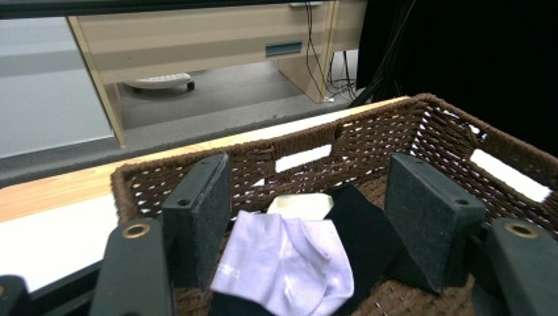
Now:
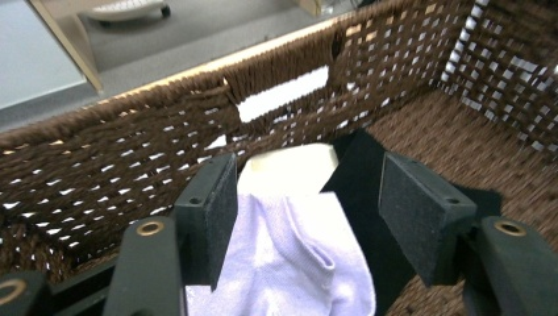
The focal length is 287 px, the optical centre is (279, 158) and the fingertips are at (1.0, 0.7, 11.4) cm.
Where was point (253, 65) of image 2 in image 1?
[289, 138]
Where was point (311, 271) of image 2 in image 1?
[316, 261]
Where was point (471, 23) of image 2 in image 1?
[422, 127]
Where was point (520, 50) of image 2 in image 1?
[450, 147]
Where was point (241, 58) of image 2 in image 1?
[278, 133]
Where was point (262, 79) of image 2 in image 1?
[292, 147]
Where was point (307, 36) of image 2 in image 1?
[321, 125]
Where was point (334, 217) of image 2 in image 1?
[331, 233]
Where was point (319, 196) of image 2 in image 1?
[321, 221]
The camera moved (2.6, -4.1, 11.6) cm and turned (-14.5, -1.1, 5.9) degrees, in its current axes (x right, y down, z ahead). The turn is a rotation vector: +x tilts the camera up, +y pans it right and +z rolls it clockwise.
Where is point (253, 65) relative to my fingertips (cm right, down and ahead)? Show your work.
Same point in image 1: (289, 138)
Lens distortion: small
With the camera's turn undone = (289, 138) rotated by (14.5, 1.1, -5.9) degrees = (289, 61)
Parallax in x = 289 − 253 = 36 px
Pixels from centre = 289 − 279 = 10 px
Depth = (focal length × move right − pixels from centre × move ahead) / parallax = (287 × 2.6 − 10 × 11.6) / 36 = (746.2 − 116) / 36 = 630.2 / 36 = 17.5 cm
Right of the camera = (x − centre x) × depth / focal length = (253 − 279) × 17.5 / 287 = -1.6 cm
Down from the camera = (y − centre y) × depth / focal length = (65 − 158) × 17.5 / 287 = -5.7 cm
Offset = (right, down, depth) − fingertips = (-1.6, -5.7, 17.5) − (1.0, 0.7, 11.4) = (-2.6, -6.4, 6.1) cm
Is that point where the fingertips would close? no
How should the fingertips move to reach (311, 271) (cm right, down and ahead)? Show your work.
Same point in image 1: (316, 261)
Lens distortion: small
With the camera's turn undone = (316, 261) rotated by (14.5, 1.1, -5.9) degrees = (326, 180)
Parallax in y = 180 − 271 = -91 px
Pixels from centre = 180 − 158 = 22 px
Depth = (focal length × move down − pixels from centre × move ahead) / parallax = (287 × (-4.1) − 22 × 11.6) / (-91) = (-1176.7 − 255.2) / (-91) = -1431.9 / (-91) = 15.7 cm
Right of the camera = (x − centre x) × depth / focal length = (311 − 279) × 15.7 / 287 = 1.8 cm
Down from the camera = (y − centre y) × depth / focal length = (271 − 158) × 15.7 / 287 = 6.2 cm
Offset = (right, down, depth) − fingertips = (1.8, 6.2, 15.7) − (1.0, 0.7, 11.4) = (0.8, 5.5, 4.3) cm
Is that point where the fingertips would close? no
